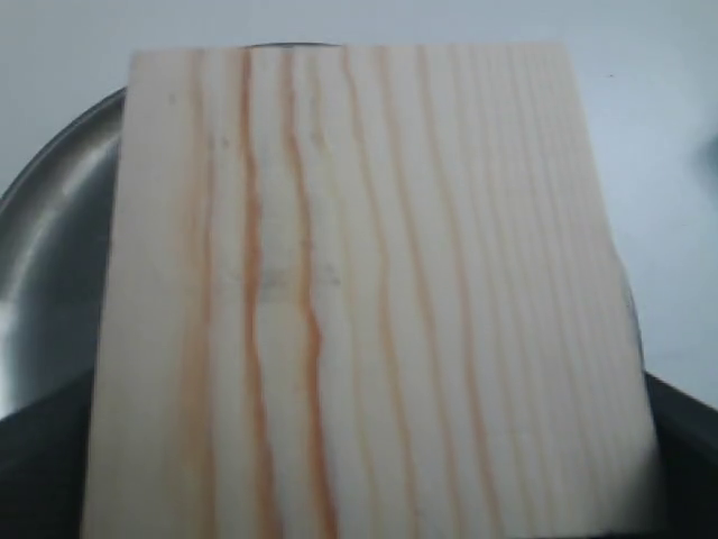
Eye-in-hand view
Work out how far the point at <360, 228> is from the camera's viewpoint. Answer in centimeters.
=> approx. 7.9 centimeters
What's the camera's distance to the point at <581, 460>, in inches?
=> approx. 2.7 inches
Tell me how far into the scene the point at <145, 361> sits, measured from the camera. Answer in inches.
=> approx. 2.8 inches
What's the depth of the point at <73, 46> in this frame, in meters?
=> approx. 0.269 meters
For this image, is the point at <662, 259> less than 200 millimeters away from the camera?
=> nope
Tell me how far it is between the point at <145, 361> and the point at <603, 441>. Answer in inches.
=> approx. 2.3 inches
